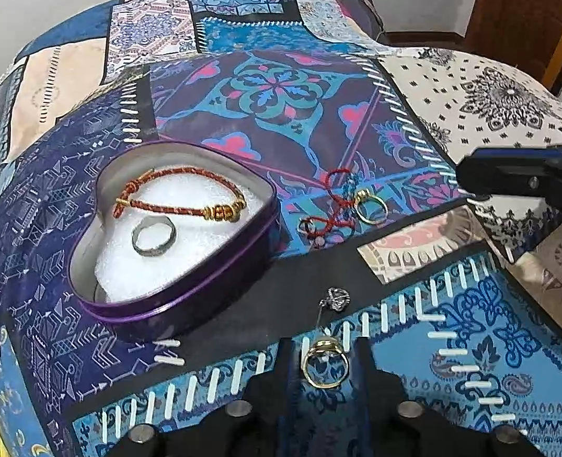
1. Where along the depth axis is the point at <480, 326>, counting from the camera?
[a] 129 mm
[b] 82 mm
a
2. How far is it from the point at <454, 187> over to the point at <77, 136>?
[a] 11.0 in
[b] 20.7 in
a
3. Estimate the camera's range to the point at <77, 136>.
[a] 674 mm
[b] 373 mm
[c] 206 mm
c
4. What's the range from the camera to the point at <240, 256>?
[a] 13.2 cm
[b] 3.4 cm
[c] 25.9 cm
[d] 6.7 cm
a
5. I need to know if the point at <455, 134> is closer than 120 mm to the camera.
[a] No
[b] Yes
a
